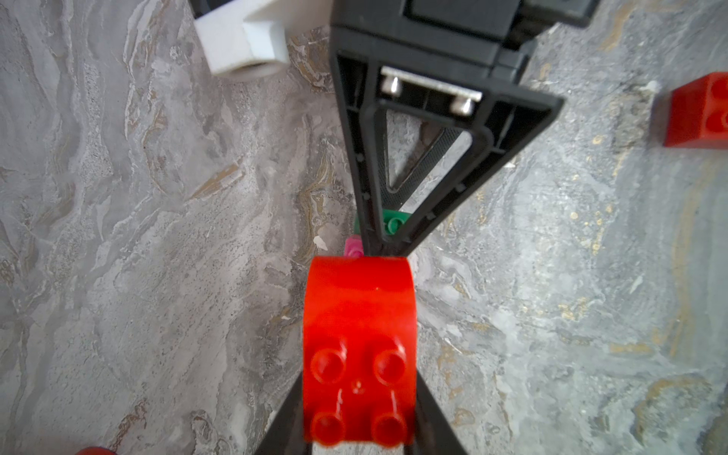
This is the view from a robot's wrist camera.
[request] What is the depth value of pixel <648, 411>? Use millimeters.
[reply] Relative to the camera, pixel <648, 411> sits at a depth of 162 millimeters.
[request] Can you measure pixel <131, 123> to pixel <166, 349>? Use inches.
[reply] Straight-line distance, pixel <131, 123> to pixel <166, 349>: 7.0 inches.
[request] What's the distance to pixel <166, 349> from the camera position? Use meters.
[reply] The camera is separated from pixel <166, 349> by 0.217 meters.
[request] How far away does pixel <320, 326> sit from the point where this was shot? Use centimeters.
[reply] Pixel <320, 326> has a depth from the camera of 7.0 centimeters.
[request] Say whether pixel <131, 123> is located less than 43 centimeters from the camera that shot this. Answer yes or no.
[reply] yes
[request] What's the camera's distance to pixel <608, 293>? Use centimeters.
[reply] Pixel <608, 293> appears at a camera distance of 16.2 centimeters.
